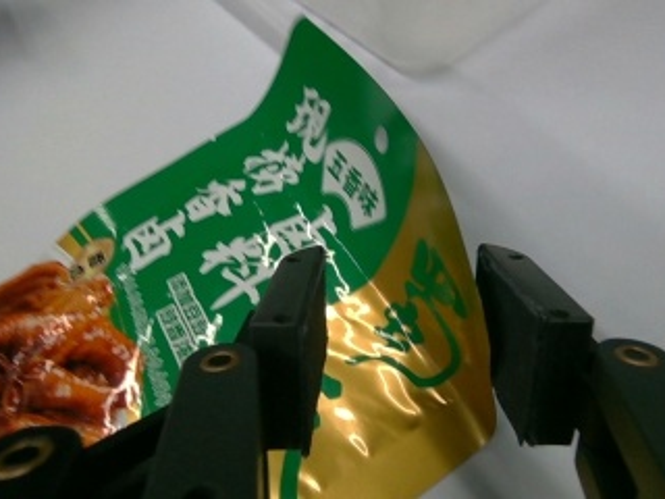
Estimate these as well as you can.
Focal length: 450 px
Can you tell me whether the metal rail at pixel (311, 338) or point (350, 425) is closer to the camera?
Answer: Metal rail not found
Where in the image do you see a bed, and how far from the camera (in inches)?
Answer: Not visible
Do you think point (414, 373) or point (34, 75) is closer to the camera?
Answer: Point (414, 373)
I want to know how far point (190, 339) is from the camera. [inches]
Answer: 5.8 in
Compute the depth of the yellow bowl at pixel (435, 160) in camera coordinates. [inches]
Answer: Can't see any yellow bowl
Is there a snack pouch in view? Reply YES or NO.
Answer: YES
